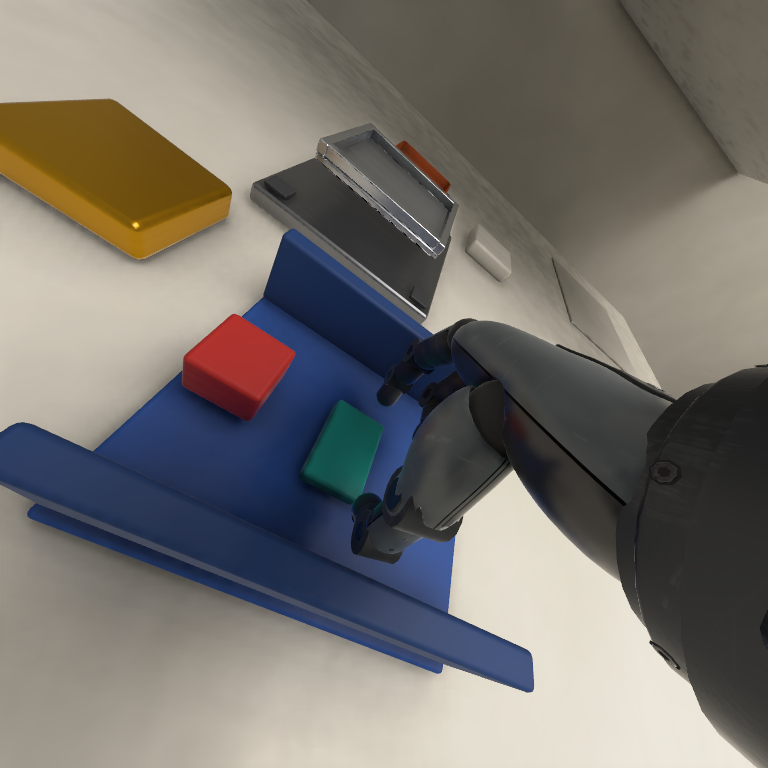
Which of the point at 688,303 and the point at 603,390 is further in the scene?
the point at 688,303

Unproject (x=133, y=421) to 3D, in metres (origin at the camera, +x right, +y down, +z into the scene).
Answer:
(-0.127, 0.019, 0.144)

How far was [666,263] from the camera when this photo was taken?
1.19 metres

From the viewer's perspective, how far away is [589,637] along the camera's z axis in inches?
9.95

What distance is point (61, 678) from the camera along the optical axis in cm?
10.5

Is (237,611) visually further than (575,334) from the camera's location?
No

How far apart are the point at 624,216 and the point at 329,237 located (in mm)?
1399

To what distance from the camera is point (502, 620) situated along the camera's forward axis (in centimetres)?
21.4

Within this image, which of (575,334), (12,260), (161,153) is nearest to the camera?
(12,260)

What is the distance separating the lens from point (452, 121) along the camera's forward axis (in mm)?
1063

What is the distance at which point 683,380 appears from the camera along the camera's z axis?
1533mm

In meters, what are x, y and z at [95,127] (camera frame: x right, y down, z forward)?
(-0.194, -0.173, 0.191)

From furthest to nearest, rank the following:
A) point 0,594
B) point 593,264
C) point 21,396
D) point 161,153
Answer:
1. point 593,264
2. point 161,153
3. point 21,396
4. point 0,594

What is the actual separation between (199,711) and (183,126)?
0.45 metres

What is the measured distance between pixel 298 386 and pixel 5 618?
0.15m

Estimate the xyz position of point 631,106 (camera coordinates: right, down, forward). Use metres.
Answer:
(0.805, -0.903, 0.925)

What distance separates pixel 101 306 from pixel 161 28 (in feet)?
1.45

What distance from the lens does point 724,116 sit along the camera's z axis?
0.79 m

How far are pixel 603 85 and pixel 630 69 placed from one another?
0.07m

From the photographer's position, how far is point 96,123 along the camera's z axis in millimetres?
193

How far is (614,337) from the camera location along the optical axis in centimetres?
89.4

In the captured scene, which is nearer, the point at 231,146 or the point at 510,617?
the point at 510,617

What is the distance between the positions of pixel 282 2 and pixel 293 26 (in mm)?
131
